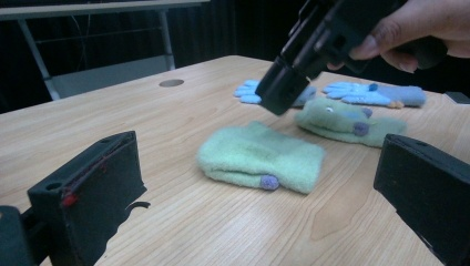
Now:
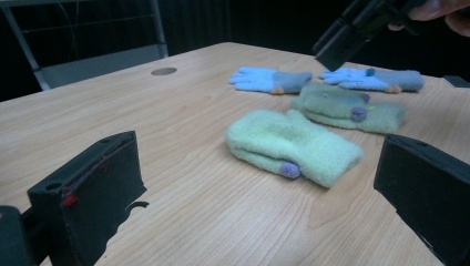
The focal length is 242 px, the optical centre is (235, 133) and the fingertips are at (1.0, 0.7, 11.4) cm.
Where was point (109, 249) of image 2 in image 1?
[117, 255]
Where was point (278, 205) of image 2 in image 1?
[282, 216]
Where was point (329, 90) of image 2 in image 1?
[333, 104]
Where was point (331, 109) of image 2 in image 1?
[334, 123]
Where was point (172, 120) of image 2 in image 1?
[179, 131]
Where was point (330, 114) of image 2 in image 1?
[333, 128]
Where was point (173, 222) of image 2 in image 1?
[179, 230]
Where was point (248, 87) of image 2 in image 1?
[253, 99]
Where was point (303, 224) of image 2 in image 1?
[305, 236]
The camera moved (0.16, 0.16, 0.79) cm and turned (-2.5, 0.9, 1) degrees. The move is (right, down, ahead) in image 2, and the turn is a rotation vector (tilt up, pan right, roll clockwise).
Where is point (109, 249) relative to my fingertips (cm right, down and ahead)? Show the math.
Same point in image 1: (117, 255)
Lens distortion: small
With the camera's turn undone = (117, 255) rotated by (2.5, -0.9, -1) degrees = (117, 245)
Parallax in x = 117 − 109 = 8 px, too small to triangulate
Depth ≈ 15.5 cm
Right of the camera ≈ -8.2 cm
Down from the camera ≈ 7.6 cm
From the fingertips = (right, down, depth) − fingertips = (-8.2, 7.6, 15.5) − (1.0, 0.7, 11.4) = (-9.2, 6.9, 4.1) cm
Between the fingers? no
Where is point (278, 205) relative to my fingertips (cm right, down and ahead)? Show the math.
Same point in image 1: (282, 216)
Lens distortion: small
With the camera's turn undone = (282, 216) rotated by (2.5, -0.9, -1) degrees = (279, 203)
Parallax in y = 203 − 205 = -2 px, too small to triangulate
Depth ≈ 18.0 cm
Right of the camera = (x − centre x) × depth ÷ focal length = (278 − 235) × 18.0 ÷ 242 = 3.2 cm
Down from the camera = (y − centre y) × depth ÷ focal length = (205 − 133) × 18.0 ÷ 242 = 5.4 cm
From the fingertips = (right, down, depth) − fingertips = (3.2, 5.4, 18.0) − (1.0, 0.7, 11.4) = (2.2, 4.7, 6.6) cm
Between the fingers? no
